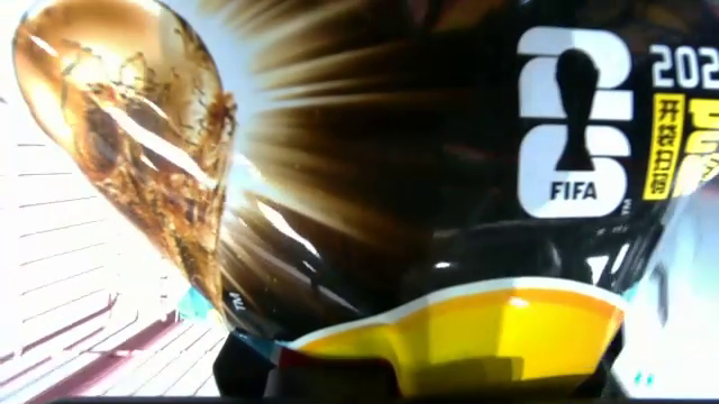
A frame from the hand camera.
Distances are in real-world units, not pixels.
Please compute the straight-line distance between the point at column 158, row 352 and the point at column 103, row 356. A rough figure will do.
0.05 metres
Please compute the straight-line distance between the point at column 155, row 351 and the point at column 110, row 366. A rough figure will do.
0.04 metres
Tell me if the point at column 158, row 352 is beyond 0.28 metres from the camera. Yes or no?
Yes
In this picture, how far from the camera is the point at column 155, row 351? A rough figure will do.
0.41 metres
From where this photo was taken, how far away is the point at column 110, row 366? A rough figure will do.
0.38 metres
Guess how far the point at column 103, row 356 is from the lens. A rough figure will do.
0.38 metres
